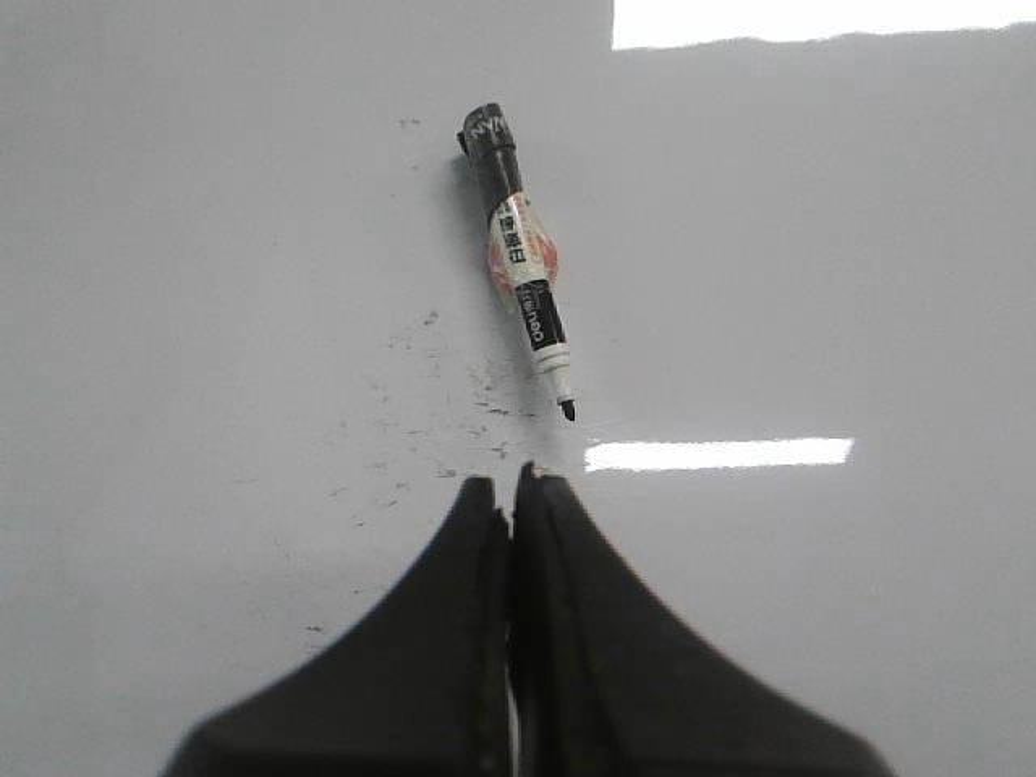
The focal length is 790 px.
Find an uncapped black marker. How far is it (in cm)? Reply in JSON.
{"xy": [518, 259], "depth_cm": 32.4}
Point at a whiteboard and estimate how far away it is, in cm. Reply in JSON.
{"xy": [196, 243], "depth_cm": 35.6}
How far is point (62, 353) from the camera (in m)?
0.349
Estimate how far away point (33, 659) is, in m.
0.324
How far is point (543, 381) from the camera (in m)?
0.340
